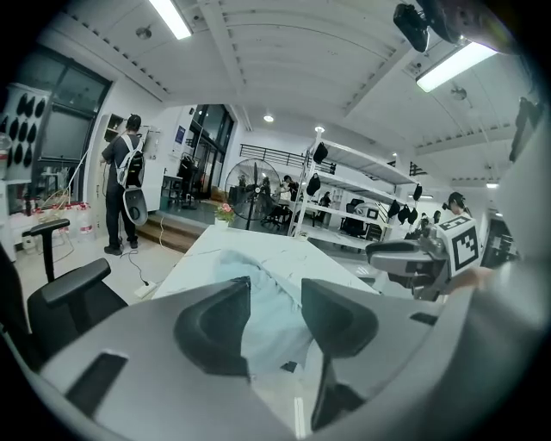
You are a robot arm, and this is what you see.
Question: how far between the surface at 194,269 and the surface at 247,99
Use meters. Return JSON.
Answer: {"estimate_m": 2.76}

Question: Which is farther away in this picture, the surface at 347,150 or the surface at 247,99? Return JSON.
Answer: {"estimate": "surface at 247,99"}

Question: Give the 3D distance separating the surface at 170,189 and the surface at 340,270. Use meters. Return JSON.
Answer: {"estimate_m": 4.01}

